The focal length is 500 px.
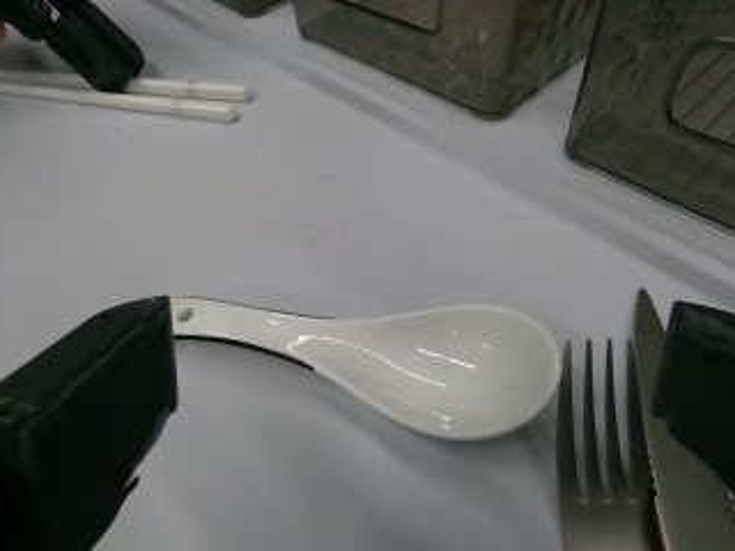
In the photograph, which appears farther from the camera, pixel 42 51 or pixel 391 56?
pixel 42 51

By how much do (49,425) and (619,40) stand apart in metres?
0.190

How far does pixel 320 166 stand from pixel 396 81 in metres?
0.072

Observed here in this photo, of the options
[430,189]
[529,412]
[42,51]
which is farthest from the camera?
[42,51]

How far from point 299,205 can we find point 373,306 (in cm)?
6.1

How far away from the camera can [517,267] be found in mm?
177

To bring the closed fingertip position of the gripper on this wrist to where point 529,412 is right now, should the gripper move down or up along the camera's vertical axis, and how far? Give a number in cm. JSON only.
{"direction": "down", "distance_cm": 2.6}

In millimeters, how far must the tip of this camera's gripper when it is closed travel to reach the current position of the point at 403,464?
52

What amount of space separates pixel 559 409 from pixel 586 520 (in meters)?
0.029

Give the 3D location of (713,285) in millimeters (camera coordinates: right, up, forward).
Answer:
(114, -3, 164)

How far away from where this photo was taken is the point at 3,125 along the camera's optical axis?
0.270 metres

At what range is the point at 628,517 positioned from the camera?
0.122 meters

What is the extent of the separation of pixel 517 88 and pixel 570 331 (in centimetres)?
12.2

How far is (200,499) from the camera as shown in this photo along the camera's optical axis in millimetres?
139

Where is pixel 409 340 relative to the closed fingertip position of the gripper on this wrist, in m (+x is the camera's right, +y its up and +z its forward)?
(0.006, -0.012, 0.042)

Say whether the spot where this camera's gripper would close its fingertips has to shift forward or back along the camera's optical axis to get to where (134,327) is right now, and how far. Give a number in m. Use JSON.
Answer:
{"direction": "back", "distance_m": 0.041}

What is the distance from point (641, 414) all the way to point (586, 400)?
14mm

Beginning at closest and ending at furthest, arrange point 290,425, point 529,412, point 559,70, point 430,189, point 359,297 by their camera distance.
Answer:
point 529,412 → point 290,425 → point 359,297 → point 430,189 → point 559,70

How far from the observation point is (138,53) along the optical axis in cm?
27.0

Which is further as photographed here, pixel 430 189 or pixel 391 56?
pixel 391 56

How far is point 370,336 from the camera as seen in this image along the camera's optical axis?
15.7cm

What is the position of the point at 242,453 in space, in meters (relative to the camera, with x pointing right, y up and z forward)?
(-0.037, -0.052, 0.146)

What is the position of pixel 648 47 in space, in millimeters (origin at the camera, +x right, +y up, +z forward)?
(91, 74, 162)

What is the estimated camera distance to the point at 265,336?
0.157 meters

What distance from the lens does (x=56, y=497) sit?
55mm

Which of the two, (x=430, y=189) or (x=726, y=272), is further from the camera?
(x=430, y=189)

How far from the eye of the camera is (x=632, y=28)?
16.2 cm
